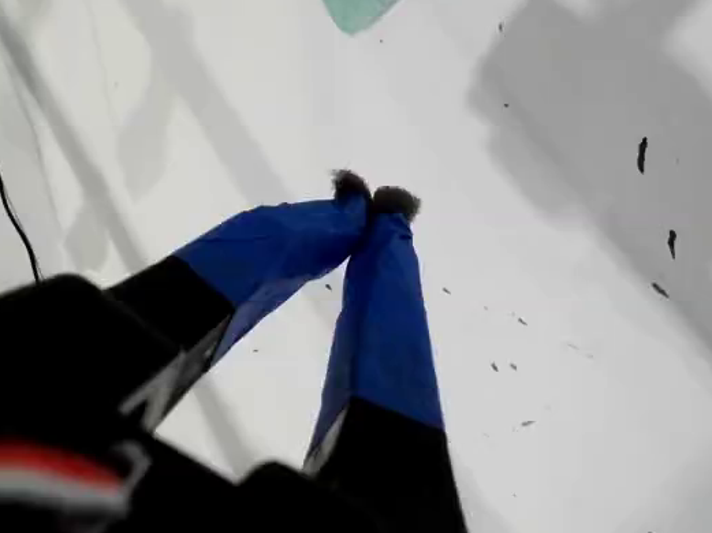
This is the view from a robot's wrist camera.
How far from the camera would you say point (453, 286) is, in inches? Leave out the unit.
11.0

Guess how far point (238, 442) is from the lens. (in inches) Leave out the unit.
16.8

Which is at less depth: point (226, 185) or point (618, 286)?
point (618, 286)

